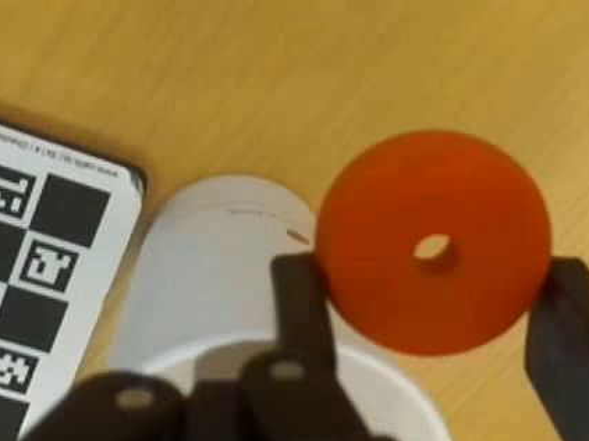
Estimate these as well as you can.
measured distance the surface at (247, 91) to the surface at (504, 86)	3.1 inches
measured distance the surface at (507, 74) to the surface at (187, 330)	5.6 inches
measured distance the surface at (92, 110) to the surface at (160, 348)	4.2 inches
the surface at (160, 348) z-depth	8.6 inches
the surface at (504, 86) depth value	12.3 inches
